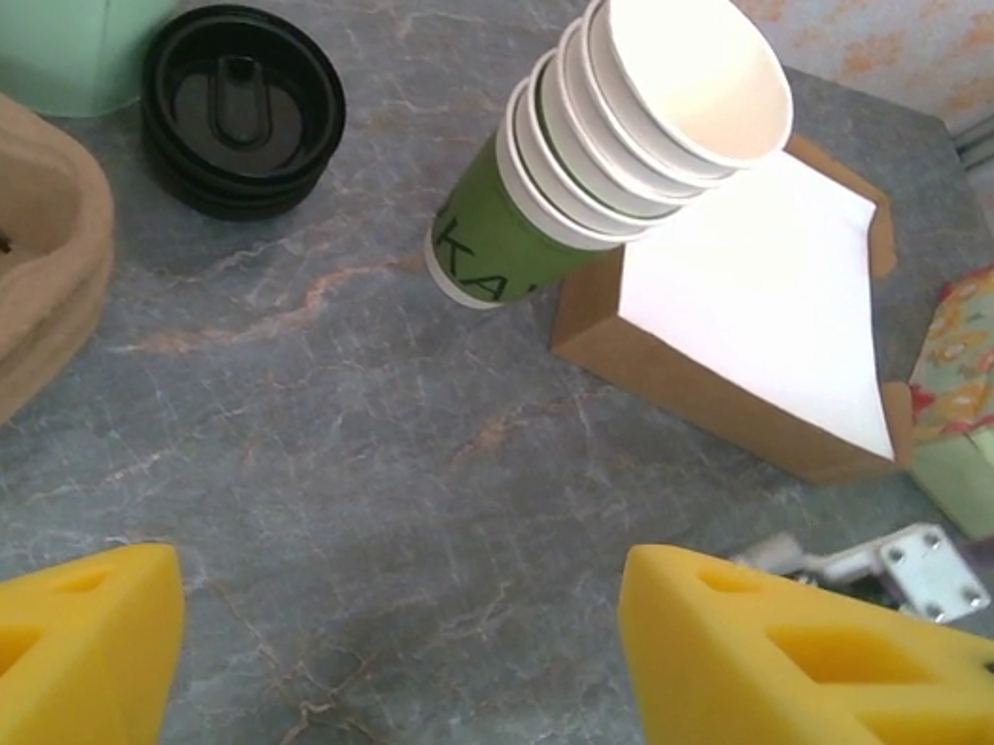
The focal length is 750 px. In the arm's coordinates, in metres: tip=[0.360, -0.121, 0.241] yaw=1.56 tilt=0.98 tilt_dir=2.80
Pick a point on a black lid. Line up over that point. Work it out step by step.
Black lid: pixel (242, 103)
Spot straight below the gripper: (142, 635)
Error right in the picture: about 0.007 m
Error up in the picture: about 0.222 m
Picture right, in the arm's axes = (cos(yaw), sin(yaw)) = (cos(1.56), sin(1.56)) = (0.011, 1.000)
Picture up, in the arm's axes = (-sin(yaw), cos(yaw)) = (-1.000, 0.011)
Move = error right * picture right + error up * picture up = 0.007 * (0.011, 1.000) + 0.222 * (-1.000, 0.011) = (-0.222, 0.009) m
Target = tip + move = (0.360, -0.121) + (-0.222, 0.009) = (0.138, -0.112) m
Length of the move = sqrt((-0.222)^2 + 0.009^2) = 0.222 m
Lined up already (within 0.02 m)? 0.222 >= 0.02, so no
